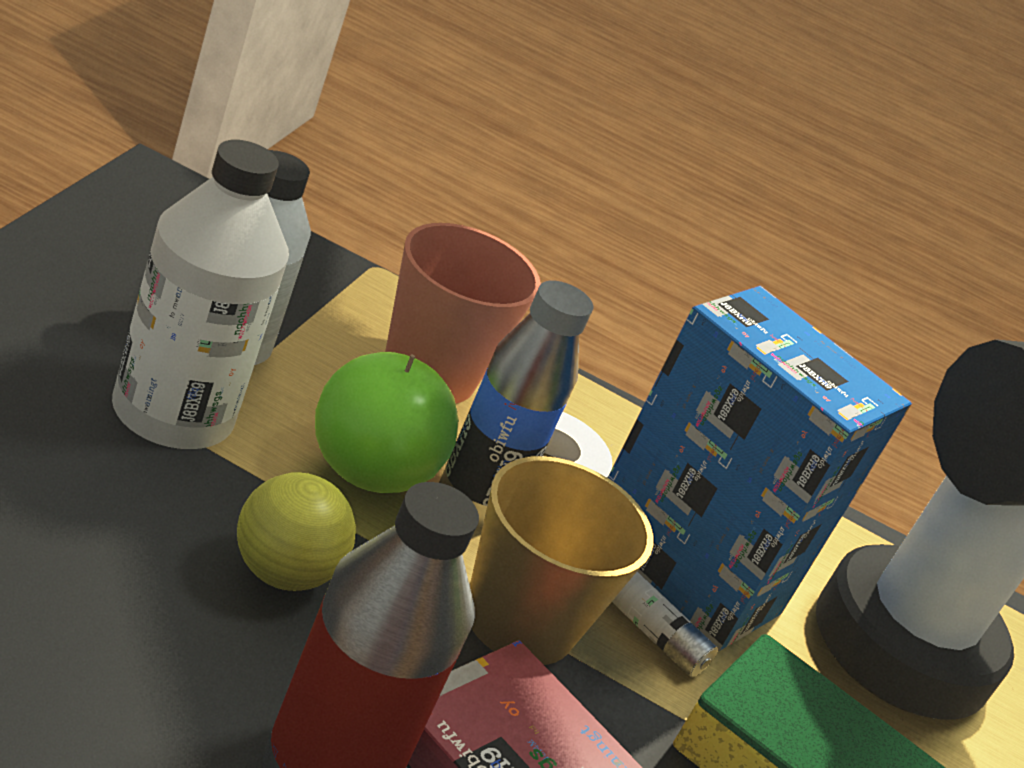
1. How far is the battery at x=666, y=626 located from the cup at x=450, y=316?
a. 8.4 inches b. 5.1 inches c. 13.7 inches d. 22.4 inches
a
2. The bottle at x=204, y=305 — depth?
a. 14.7 inches b. 44.5 inches c. 21.3 inches d. 30.8 inches
d
3. Tell me how far it is between the ball at x=295, y=531 and the bottle at x=204, y=305.
a. 8.1 inches b. 4.9 inches
b
4. Along the viewing direction, how far away is the battery at x=666, y=626?
a. 103.0 inches b. 58.0 inches c. 32.6 inches
c
